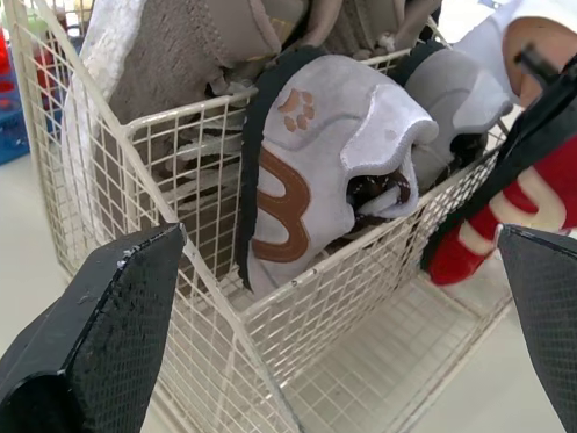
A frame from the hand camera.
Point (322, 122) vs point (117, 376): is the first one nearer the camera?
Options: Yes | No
No

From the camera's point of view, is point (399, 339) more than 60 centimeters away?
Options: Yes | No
No

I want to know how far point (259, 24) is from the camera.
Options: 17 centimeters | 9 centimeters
17 centimeters

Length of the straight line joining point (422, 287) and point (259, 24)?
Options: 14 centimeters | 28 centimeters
28 centimeters

